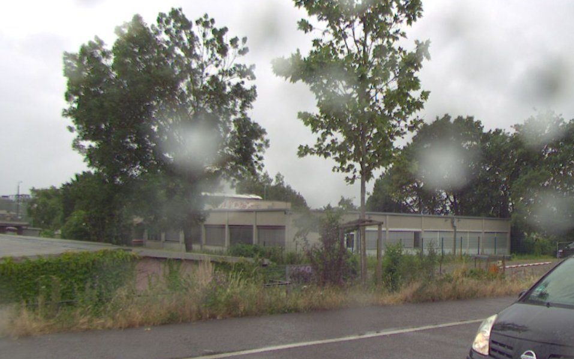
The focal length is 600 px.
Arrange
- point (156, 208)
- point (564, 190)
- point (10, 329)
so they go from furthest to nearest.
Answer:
point (564, 190) → point (156, 208) → point (10, 329)

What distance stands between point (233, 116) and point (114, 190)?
30.8 feet

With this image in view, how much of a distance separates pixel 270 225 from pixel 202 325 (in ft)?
134

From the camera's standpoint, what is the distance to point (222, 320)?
8748 mm

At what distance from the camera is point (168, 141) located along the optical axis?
35.2 meters

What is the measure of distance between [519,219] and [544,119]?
12972mm

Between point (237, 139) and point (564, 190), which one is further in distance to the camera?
point (564, 190)

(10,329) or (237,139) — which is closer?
(10,329)

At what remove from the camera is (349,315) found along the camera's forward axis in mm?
9343

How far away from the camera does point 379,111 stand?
13.4m

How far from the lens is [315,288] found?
11707 millimetres

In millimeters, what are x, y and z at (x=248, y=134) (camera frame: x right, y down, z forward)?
(-2308, -2627, 37601)

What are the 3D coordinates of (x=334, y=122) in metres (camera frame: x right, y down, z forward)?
(1.05, -1.16, 12.91)

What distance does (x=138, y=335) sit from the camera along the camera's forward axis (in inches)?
295

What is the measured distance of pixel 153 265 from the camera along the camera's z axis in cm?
2073

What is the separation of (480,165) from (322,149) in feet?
226

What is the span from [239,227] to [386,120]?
42834 mm

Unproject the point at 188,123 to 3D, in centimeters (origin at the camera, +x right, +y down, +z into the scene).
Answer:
(-556, -304, 3526)

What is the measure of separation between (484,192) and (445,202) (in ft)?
31.7

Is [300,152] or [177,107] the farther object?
[177,107]

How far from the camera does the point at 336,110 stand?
454 inches

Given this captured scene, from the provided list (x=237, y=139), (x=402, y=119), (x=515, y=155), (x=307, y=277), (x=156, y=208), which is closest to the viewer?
(x=307, y=277)

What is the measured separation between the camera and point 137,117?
33.2 metres
